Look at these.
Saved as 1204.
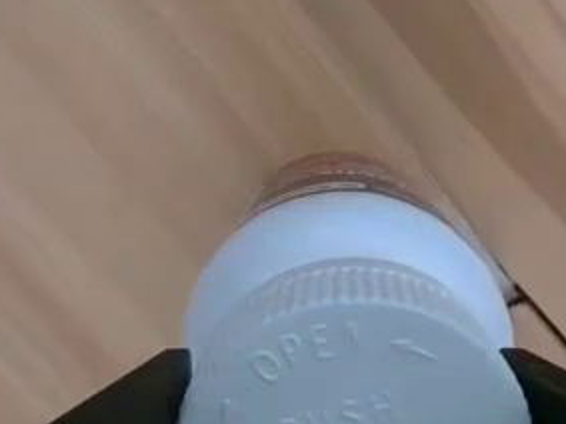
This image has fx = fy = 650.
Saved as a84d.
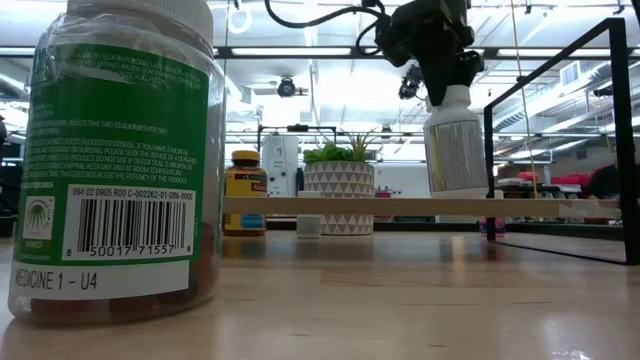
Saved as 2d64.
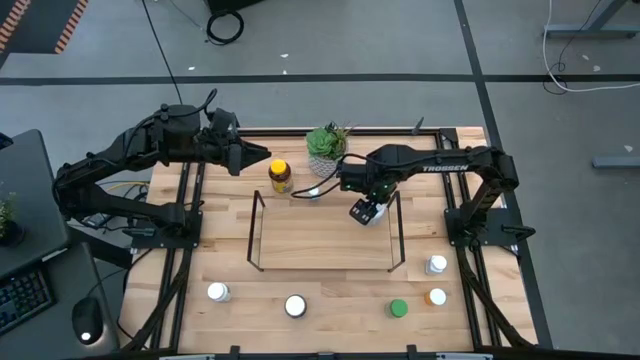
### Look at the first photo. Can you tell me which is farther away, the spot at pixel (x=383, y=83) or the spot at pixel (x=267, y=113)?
The spot at pixel (x=383, y=83)

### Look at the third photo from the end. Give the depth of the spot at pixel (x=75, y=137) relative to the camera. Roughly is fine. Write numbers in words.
Twenty-two centimetres

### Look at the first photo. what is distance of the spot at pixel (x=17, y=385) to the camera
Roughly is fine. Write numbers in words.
Twenty-four centimetres

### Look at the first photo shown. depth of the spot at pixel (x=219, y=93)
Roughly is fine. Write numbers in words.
Twenty-one centimetres

